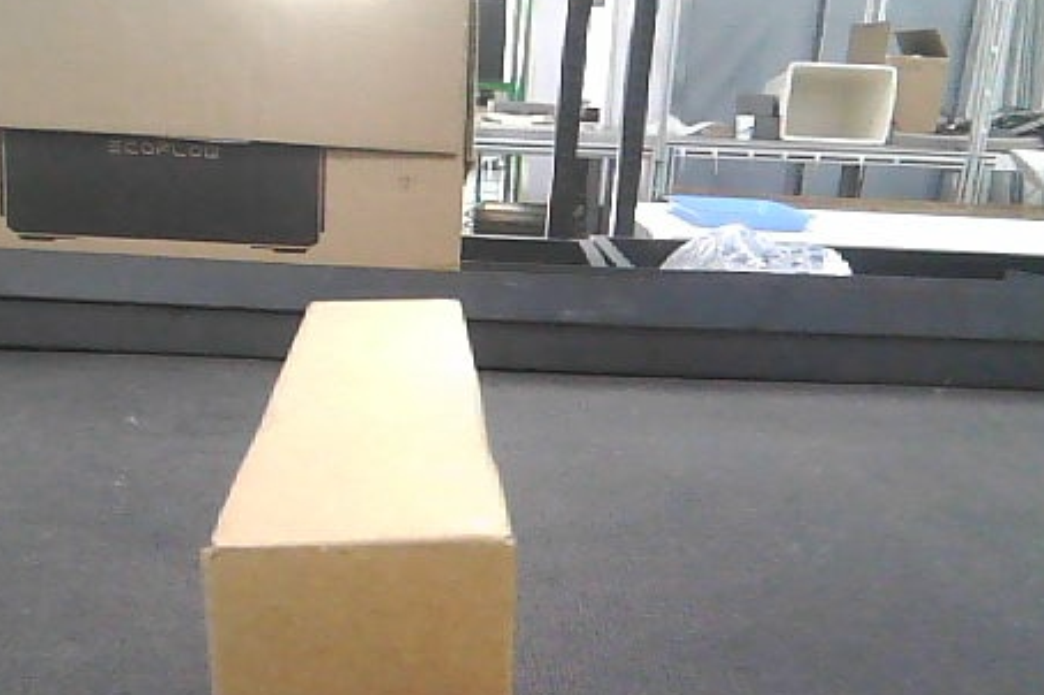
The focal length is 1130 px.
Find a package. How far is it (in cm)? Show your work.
Position in the image: (364, 560)
Endpoints: (203, 578), (517, 554)
Span in the image = sqrt((517 - 203)**2 + (578 - 554)**2) = 315 px
True span ~ 5.5 cm
Distance from the camera = focal length * true span / span in the image = 1130 * 5.5 / 315 = 19.7 cm
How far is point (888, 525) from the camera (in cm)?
63.1
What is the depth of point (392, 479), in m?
0.226
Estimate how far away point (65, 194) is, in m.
0.882
